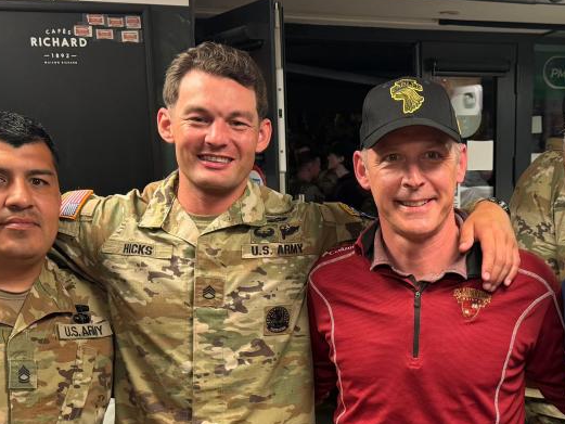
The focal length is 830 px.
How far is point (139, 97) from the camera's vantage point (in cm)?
454

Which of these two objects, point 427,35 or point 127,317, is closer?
point 127,317

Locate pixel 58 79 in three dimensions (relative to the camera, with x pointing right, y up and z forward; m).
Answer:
(-1.09, 0.64, 4.46)

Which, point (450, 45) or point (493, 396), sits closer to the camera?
point (493, 396)

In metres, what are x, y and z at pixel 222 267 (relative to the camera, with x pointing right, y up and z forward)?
(-0.14, -0.14, 2.07)

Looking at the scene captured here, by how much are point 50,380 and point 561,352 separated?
1.17 meters

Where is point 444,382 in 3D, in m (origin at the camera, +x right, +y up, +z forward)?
(0.35, -0.37, 1.74)

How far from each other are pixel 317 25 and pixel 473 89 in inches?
49.6

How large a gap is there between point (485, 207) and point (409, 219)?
280mm

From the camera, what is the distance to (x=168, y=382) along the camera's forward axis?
204cm

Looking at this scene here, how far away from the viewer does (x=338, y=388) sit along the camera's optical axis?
1951mm

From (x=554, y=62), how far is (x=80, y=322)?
6568 mm

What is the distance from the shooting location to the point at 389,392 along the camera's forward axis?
70.0 inches

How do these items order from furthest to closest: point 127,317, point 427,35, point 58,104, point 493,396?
point 427,35 → point 58,104 → point 127,317 → point 493,396

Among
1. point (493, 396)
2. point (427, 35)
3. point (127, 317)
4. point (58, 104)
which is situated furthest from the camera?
point (427, 35)

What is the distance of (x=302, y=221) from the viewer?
2.18 meters

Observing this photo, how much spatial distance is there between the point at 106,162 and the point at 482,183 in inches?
118

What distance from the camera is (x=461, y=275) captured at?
1810 millimetres

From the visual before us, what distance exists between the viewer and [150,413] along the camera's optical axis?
2053mm

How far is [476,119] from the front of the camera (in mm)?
6297

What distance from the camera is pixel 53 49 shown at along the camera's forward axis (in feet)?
14.5

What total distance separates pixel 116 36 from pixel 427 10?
2209mm
